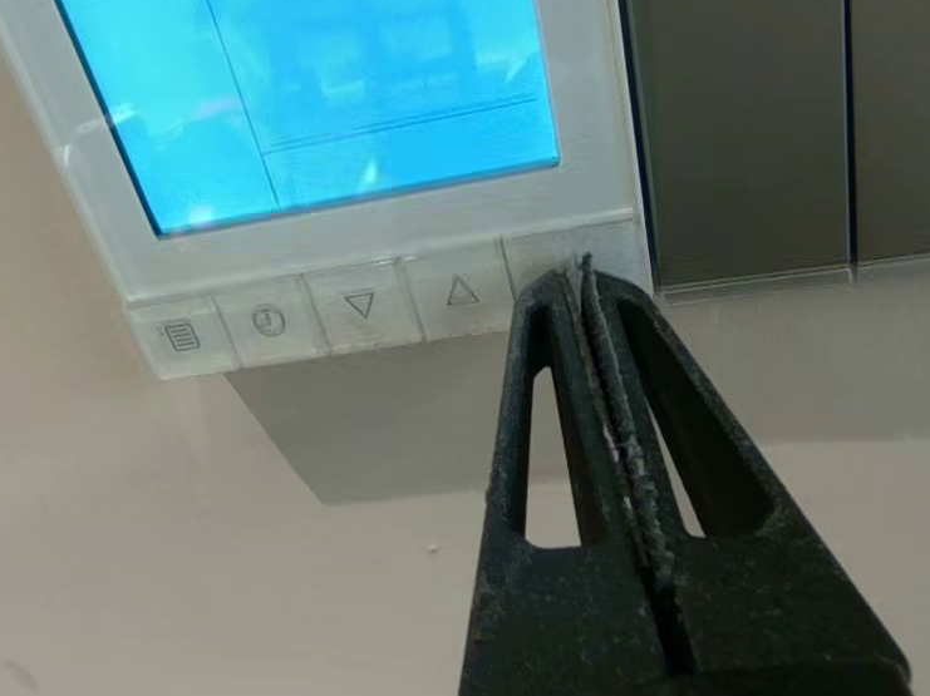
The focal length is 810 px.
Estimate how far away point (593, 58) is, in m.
0.106
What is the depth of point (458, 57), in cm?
10.7
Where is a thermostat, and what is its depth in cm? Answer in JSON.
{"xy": [318, 69], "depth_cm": 11.0}
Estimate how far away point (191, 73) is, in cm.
11.1
